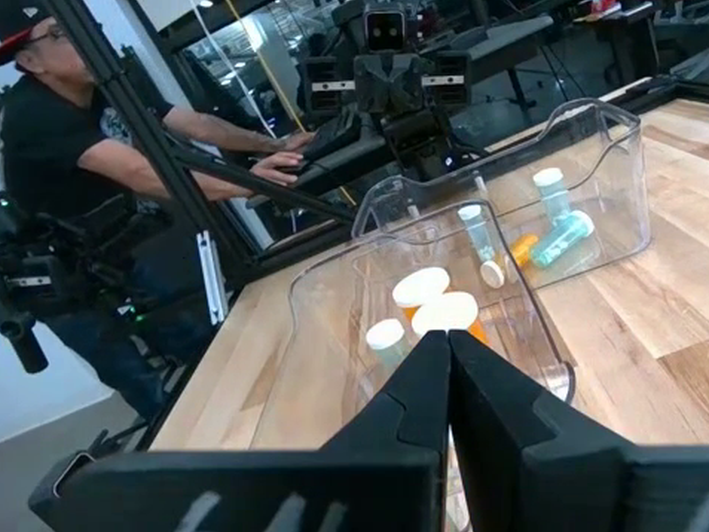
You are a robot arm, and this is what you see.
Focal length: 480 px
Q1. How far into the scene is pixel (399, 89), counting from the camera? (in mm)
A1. 528 millimeters or so.

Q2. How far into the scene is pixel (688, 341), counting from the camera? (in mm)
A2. 284 millimeters or so.

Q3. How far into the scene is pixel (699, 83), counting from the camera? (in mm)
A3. 612 millimeters or so.

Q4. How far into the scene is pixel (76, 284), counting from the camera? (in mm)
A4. 803 millimeters or so.

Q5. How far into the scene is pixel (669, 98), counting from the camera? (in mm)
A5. 653 millimeters or so.

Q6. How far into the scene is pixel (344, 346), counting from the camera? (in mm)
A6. 485 millimeters or so.

